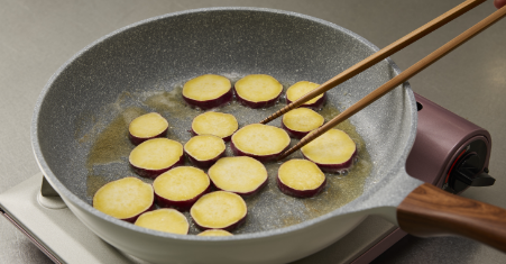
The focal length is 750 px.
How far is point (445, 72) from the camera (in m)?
0.782
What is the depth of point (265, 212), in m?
0.561
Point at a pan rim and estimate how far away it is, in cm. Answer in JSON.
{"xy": [175, 236], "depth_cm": 46.0}
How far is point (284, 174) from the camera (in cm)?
57.9
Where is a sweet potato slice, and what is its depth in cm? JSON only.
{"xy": [125, 199], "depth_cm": 55.5}
